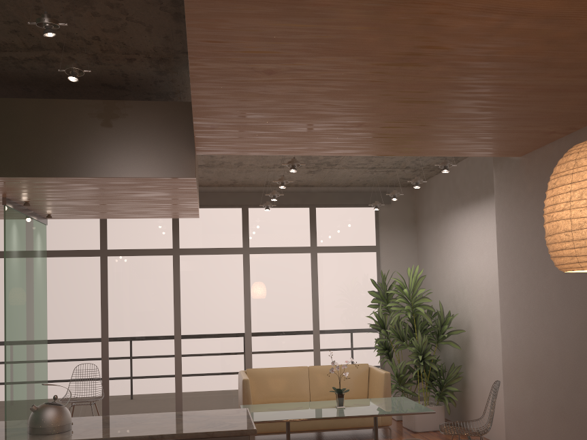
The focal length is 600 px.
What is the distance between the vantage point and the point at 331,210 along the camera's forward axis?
361 inches

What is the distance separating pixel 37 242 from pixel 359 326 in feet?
15.9

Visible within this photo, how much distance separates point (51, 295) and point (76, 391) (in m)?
1.39

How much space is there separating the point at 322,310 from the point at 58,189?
5013 mm

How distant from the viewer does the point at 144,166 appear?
4469 millimetres

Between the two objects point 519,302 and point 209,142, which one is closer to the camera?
point 209,142

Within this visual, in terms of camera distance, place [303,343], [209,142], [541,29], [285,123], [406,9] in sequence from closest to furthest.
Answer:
[406,9]
[541,29]
[285,123]
[209,142]
[303,343]

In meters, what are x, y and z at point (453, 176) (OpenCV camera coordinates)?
(2.10, -0.57, 7.97)

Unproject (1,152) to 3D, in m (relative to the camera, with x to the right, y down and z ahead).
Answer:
(-2.08, -0.47, 4.34)

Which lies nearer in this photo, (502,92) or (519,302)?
(502,92)

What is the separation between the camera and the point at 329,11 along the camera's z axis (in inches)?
94.1

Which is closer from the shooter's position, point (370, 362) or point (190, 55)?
point (190, 55)

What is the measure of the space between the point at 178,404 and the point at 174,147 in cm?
512

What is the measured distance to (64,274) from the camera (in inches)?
334

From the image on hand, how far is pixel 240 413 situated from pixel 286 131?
6.51 ft

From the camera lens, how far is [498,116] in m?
3.80

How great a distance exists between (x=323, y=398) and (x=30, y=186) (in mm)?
4494

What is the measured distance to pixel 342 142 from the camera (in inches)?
169

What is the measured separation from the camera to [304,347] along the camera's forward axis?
29.0 feet

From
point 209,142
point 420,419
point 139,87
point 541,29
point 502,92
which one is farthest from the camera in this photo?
point 420,419

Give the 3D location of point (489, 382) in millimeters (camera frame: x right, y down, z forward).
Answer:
(2282, 1891, 6872)

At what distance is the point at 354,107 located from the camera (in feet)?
11.6

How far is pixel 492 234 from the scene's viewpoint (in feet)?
22.6
